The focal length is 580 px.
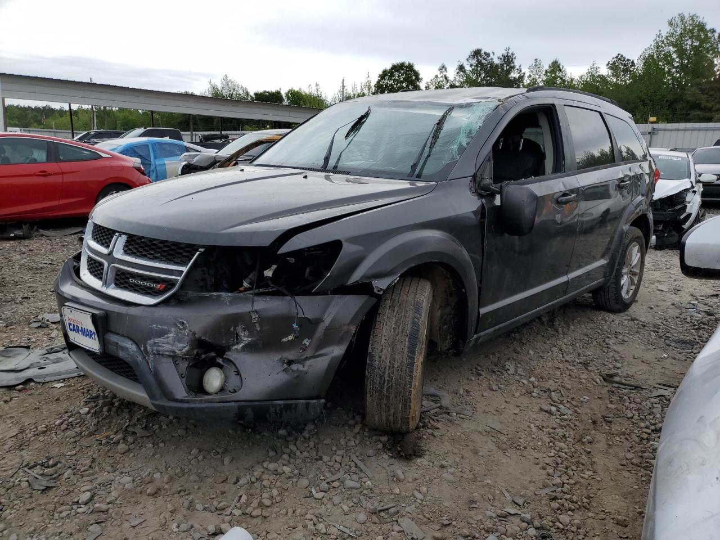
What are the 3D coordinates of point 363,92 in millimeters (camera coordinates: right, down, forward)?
(323, -15679, 51406)

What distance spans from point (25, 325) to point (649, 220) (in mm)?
5242

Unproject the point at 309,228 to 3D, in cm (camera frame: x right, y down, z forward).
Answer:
(-21, -17, 238)

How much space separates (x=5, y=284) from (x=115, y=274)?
3.62 meters

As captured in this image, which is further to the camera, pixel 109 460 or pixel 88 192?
pixel 88 192

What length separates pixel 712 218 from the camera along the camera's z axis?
2246 millimetres

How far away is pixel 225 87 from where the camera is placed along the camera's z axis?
67062 millimetres

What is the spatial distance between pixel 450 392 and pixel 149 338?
184 centimetres

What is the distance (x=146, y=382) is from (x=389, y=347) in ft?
3.39

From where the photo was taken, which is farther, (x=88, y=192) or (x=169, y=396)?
(x=88, y=192)

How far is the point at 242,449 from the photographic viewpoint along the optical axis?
9.07 ft

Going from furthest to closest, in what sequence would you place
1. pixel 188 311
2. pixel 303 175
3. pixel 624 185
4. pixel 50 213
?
pixel 50 213 > pixel 624 185 > pixel 303 175 > pixel 188 311

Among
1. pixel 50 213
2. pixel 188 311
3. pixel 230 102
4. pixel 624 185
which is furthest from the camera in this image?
pixel 230 102

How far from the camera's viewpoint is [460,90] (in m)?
4.05

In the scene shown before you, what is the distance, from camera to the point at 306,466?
2662 millimetres

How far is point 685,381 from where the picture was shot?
201 cm

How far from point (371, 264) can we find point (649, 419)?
76.7 inches

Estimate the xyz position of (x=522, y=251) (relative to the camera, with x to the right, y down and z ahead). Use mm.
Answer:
(955, -111, 3412)

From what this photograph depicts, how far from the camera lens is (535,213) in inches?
122

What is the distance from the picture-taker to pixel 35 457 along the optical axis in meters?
2.70

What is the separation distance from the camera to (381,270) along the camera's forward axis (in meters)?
2.51

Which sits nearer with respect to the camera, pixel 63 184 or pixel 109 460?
pixel 109 460

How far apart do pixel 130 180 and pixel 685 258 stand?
8416 mm
